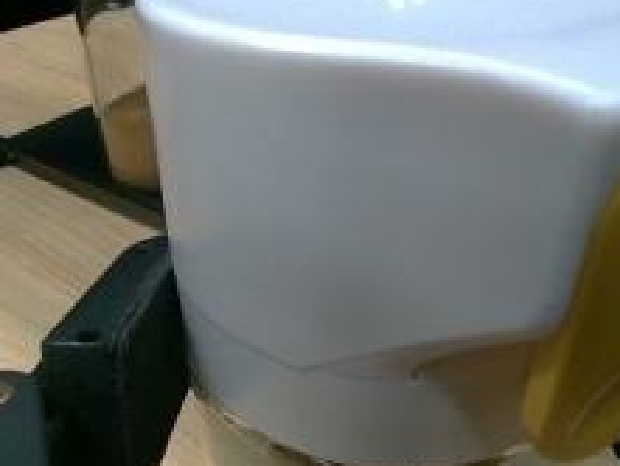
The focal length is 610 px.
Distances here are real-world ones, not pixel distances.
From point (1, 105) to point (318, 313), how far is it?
386 mm

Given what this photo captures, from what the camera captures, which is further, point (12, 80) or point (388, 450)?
point (12, 80)

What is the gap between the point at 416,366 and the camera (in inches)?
2.43

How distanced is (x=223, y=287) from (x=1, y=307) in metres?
0.180

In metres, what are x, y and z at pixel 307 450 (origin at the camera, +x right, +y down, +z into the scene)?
(0.000, 0.025, 0.071)

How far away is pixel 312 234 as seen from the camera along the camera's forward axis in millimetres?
57

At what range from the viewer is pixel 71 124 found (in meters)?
0.323

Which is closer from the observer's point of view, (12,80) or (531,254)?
(531,254)

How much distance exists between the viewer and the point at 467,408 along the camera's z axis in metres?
0.065

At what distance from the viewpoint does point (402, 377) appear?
0.063 meters

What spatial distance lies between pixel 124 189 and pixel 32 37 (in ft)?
1.081

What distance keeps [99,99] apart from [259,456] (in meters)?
0.202

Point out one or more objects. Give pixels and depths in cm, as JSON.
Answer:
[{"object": "white lid", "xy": [405, 161], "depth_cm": 5.0}]

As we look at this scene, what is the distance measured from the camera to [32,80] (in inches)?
16.67

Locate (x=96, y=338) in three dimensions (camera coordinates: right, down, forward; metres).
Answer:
(-0.024, 0.012, 0.070)

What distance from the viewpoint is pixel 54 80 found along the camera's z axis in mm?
422

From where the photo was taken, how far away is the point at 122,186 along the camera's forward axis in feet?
0.871
